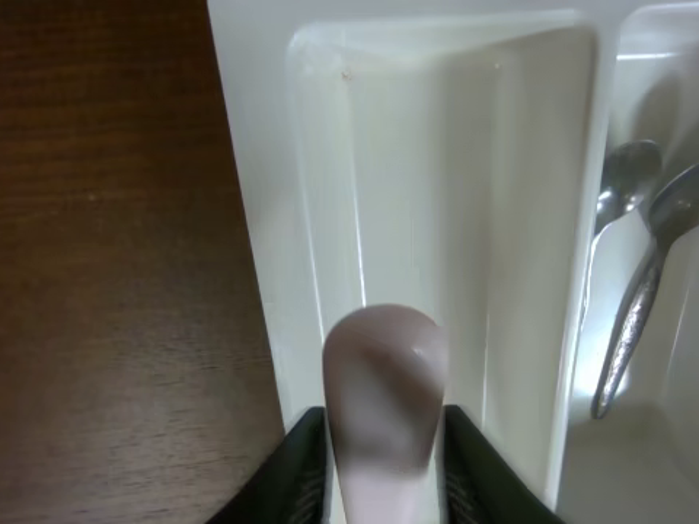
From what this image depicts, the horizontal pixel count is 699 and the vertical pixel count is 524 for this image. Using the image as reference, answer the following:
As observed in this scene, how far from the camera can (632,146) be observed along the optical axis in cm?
16.1

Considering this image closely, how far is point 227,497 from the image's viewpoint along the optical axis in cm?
23.9

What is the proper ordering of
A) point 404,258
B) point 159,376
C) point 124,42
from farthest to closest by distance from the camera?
point 159,376 → point 404,258 → point 124,42

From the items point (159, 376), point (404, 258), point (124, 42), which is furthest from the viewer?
point (159, 376)

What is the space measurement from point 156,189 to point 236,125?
0.068 m

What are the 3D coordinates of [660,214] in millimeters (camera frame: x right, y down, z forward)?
(120, -18, 172)

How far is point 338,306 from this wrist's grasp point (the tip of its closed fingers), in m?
0.101

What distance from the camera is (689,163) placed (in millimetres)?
161

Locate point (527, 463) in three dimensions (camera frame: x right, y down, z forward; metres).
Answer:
(0.070, 0.079, 0.178)

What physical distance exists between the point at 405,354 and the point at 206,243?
0.123m

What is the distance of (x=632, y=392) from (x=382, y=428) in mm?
176

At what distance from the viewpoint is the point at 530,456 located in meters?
0.176

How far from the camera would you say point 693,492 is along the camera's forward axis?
18.7cm

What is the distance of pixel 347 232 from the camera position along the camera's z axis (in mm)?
182

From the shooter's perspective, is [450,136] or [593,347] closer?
[450,136]

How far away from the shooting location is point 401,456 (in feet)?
0.290

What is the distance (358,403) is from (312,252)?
8.0cm

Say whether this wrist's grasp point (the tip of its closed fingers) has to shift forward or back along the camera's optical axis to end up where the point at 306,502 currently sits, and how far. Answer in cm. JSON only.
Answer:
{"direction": "back", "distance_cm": 2.2}

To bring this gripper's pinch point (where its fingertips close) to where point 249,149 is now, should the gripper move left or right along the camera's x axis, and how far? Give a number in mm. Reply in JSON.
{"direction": "left", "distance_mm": 33}

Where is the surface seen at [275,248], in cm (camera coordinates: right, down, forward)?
(-2.1, -0.4, 13.8)

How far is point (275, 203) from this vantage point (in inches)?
5.37

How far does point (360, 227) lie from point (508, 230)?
0.181 feet

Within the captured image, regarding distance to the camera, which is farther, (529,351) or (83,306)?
(83,306)

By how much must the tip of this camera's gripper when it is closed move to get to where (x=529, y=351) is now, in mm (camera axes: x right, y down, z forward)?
(59, -1, 75)

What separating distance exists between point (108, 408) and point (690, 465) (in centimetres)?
25.4

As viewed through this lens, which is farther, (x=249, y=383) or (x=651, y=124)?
(x=249, y=383)

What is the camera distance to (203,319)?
198mm
